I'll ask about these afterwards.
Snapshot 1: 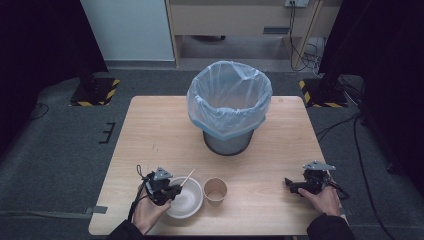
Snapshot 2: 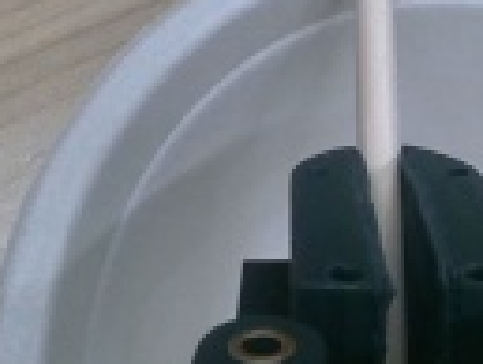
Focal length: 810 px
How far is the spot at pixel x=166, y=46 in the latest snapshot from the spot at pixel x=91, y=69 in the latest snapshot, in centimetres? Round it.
5
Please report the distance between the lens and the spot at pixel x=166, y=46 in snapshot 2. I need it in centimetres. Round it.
12
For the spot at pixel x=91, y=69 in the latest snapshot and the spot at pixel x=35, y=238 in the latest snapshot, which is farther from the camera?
spot at pixel x=91, y=69 in the latest snapshot
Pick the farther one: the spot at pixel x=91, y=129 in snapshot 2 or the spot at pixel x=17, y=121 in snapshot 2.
spot at pixel x=17, y=121 in snapshot 2
